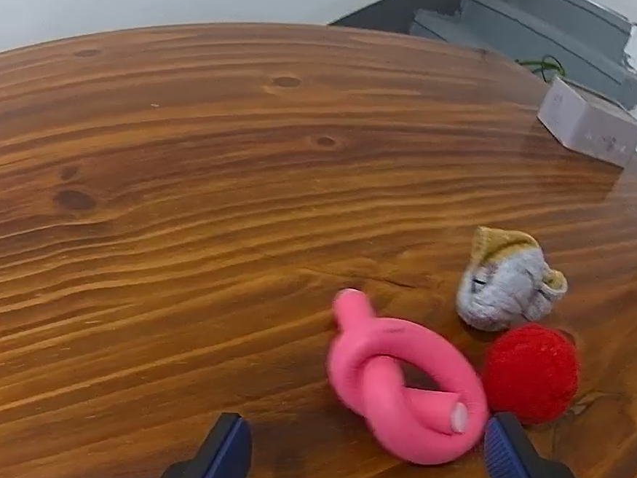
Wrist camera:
Measured in 3D, the distance from the small grey box at (584, 121) to the pink soft toy at (426, 427) is 0.408 meters.
Between the pink soft toy at (426, 427) and the small grey box at (584, 121), the one more in the foreground is the pink soft toy.
Measured across, the pink soft toy at (426, 427) comes to 0.042 meters.
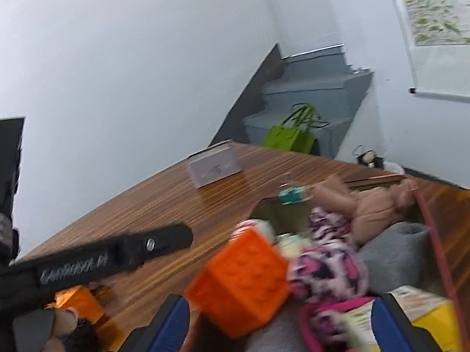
Measured in 3D, the distance from the orange embossed cube at (240, 288) to the grey fuzzy toy at (393, 257) is 0.119 meters.
Between the small grey box at (213, 164) and the grey fuzzy toy at (393, 257), the one more in the foreground is the grey fuzzy toy.
Measured across, the orange embossed cube at (240, 288) comes to 0.070 meters.
